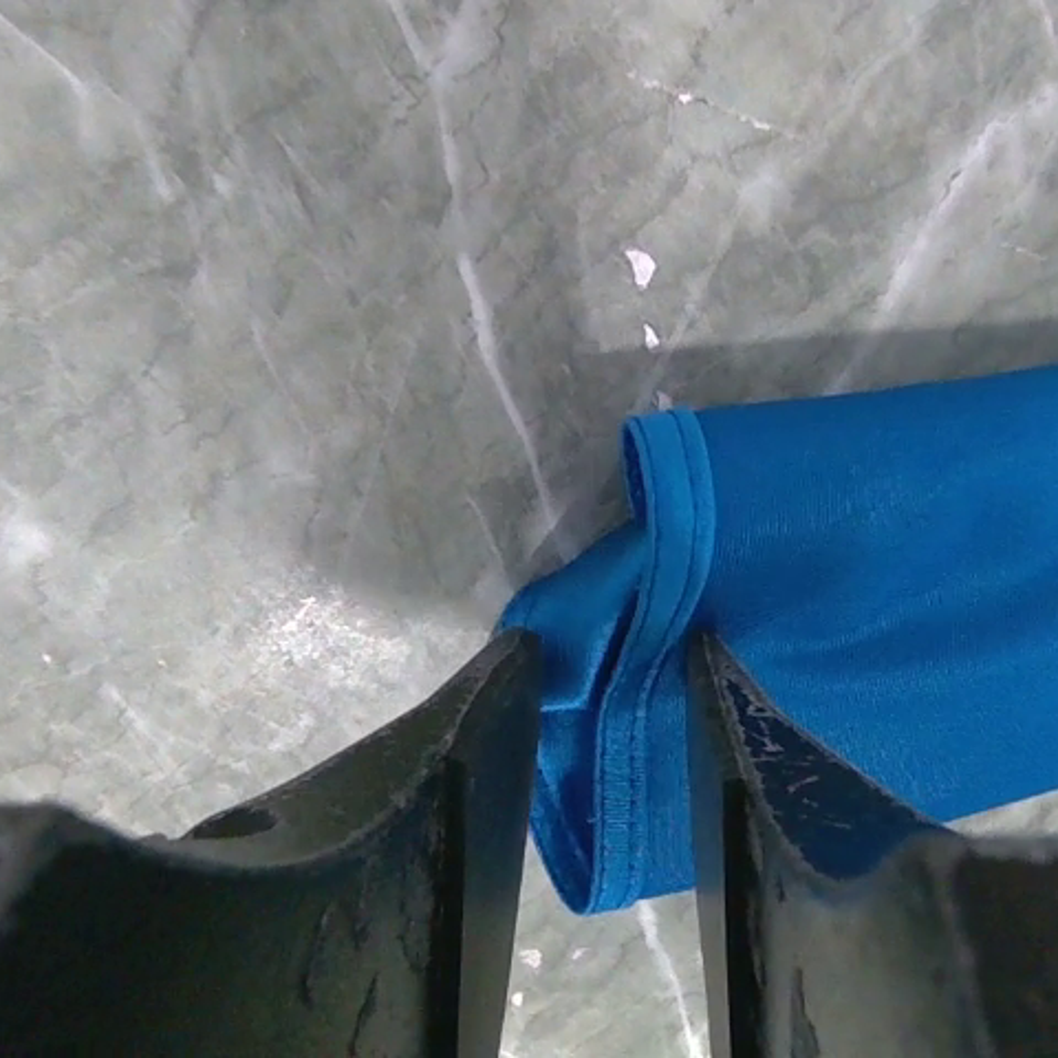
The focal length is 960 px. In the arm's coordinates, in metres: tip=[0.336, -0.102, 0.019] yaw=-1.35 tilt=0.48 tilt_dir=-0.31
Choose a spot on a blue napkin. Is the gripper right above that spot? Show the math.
Blue napkin: at (1052, 571)
Spot straight below the gripper: (611, 646)
Offset right in the image ~ 0.072 m
Offset up in the image ~ 0.009 m
Image right, in the arm's axes = (cos(yaw), sin(yaw)) = (cos(-1.35), sin(-1.35)) = (0.219, -0.976)
Image up, in the arm's axes = (-sin(yaw), cos(yaw)) = (0.976, 0.219)
Move = offset right * image right + offset up * image up = 0.072 * (0.219, -0.976) + 0.009 * (0.976, 0.219) = (0.025, -0.068) m
New position = tip + move = (0.336, -0.102) + (0.025, -0.068) = (0.361, -0.170) m
Length of the move = sqrt(0.025**2 + (-0.068)**2) = 0.072 m
Lined up (within 0.02 m)? 0.072 >= 0.02, so no
